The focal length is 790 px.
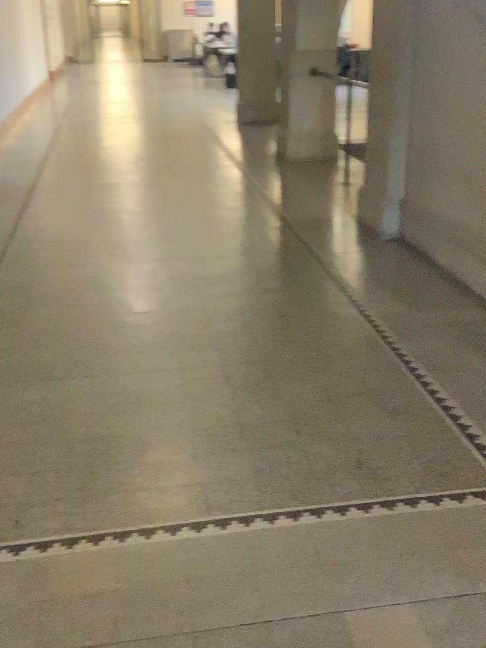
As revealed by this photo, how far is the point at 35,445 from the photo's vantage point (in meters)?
3.03

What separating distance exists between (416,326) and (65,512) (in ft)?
7.15

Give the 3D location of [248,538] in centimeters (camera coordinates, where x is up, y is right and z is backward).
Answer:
(-67, 2, -247)

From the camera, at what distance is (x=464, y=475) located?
2.78m

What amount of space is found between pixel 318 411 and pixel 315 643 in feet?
4.22

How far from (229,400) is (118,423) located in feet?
1.58

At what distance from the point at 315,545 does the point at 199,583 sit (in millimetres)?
382

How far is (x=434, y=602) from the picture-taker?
2.17 m

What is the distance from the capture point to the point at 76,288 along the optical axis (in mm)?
4725

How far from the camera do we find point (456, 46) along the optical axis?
4.58m

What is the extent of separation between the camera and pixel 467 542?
2415 mm

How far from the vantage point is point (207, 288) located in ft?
15.4

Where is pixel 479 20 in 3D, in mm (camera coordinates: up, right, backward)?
(1635, 1274, -4266)

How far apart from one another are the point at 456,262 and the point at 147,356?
204cm

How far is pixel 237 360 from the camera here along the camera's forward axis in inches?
147

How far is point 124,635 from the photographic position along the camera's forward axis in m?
2.08

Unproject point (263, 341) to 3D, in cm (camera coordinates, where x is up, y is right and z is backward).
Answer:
(-9, 10, -395)
